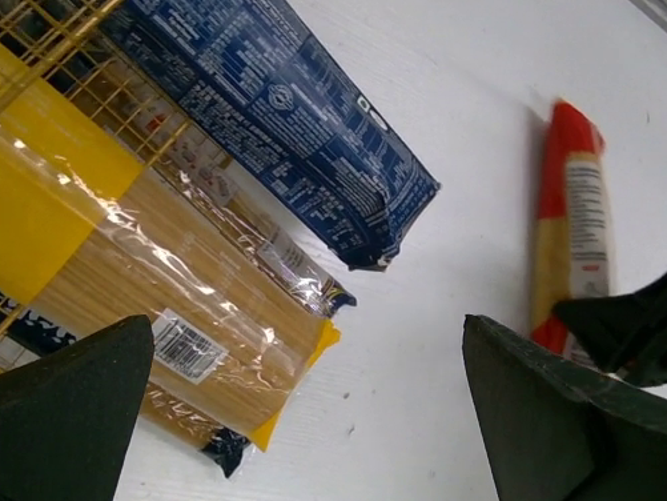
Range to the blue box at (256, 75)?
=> About 24.6 cm from the camera.
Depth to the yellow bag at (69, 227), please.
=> About 21.7 cm.
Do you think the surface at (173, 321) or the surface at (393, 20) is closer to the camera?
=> The surface at (173, 321), by the look of it.
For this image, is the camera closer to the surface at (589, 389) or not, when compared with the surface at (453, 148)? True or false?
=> true
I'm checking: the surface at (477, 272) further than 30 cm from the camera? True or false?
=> true
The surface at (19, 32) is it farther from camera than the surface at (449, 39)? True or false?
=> false
